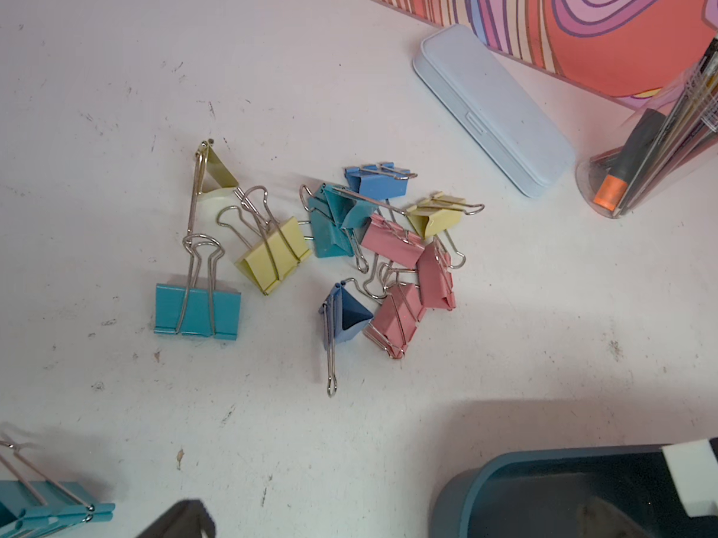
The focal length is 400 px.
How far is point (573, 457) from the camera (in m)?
0.272
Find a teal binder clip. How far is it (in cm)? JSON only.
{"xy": [195, 313], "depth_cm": 26.2}
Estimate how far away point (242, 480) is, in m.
0.253
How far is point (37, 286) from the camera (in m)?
0.247
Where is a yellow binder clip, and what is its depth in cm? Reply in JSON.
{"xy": [270, 261], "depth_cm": 29.2}
